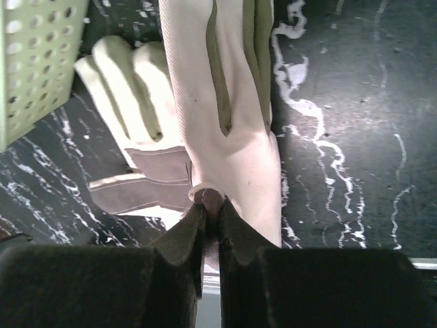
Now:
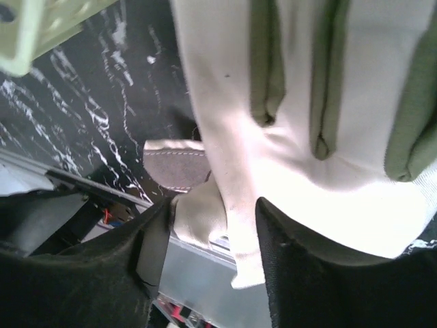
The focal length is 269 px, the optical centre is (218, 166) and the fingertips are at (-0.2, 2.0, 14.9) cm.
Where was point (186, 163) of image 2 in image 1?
[120, 191]
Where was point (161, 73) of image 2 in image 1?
[94, 143]
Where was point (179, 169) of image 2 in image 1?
[117, 197]
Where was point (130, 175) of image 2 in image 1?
[105, 229]
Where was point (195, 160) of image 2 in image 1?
[126, 187]
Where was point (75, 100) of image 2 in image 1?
[54, 180]
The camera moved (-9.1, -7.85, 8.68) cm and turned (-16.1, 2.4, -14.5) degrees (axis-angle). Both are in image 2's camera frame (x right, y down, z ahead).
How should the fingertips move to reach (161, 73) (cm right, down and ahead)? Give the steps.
In image 1: (94, 143)
Lens distortion: small
Without the rotation = (94, 143) rotated by (16.1, -2.4, 14.5) degrees = (90, 26)
Parallax in x = 90 - 161 = -71 px
Pixels from centre = 90 - 218 = -128 px
Depth = (focal length · move right - pixels from centre · move ahead) / parallax = (269 · (-9.1) - (-128) · 8.68) / (-71) = (-2447.9 - (-1111.04)) / (-71) = -1336.86 / (-71) = 18.8 cm
Right of the camera = (x - centre x) · depth / focal length = (161 - 218) · 18.8 / 269 = -4.0 cm
Down from the camera = (y - centre y) · depth / focal length = (73 - 166) · 18.8 / 269 = -6.5 cm
From the fingertips = (right, down, depth) - fingertips = (-4.0, -6.5, 18.8) - (-0.2, 2.0, 14.9) = (-3.8, -8.5, 3.9) cm
Would closing now pinch that exact spot? no
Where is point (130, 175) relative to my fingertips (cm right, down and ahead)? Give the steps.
In image 1: (105, 229)
Lens distortion: small
Without the rotation = (105, 229) rotated by (16.1, -2.4, 14.5) degrees = (90, 122)
Parallax in y = 122 - 175 = -53 px
Pixels from centre = 122 - 166 = -44 px
Depth = (focal length · move down - pixels from centre · move ahead) / parallax = (269 · (-7.85) - (-44) · 8.68) / (-53) = (-2111.65 - (-381.92)) / (-53) = -1729.73 / (-53) = 32.6 cm
Right of the camera = (x - centre x) · depth / focal length = (130 - 218) · 32.6 / 269 = -10.7 cm
Down from the camera = (y - centre y) · depth / focal length = (175 - 166) · 32.6 / 269 = 1.1 cm
From the fingertips = (right, down, depth) - fingertips = (-10.7, 1.1, 32.6) - (-0.2, 2.0, 14.9) = (-10.5, -0.9, 17.7) cm
Would closing now pinch that exact spot? no
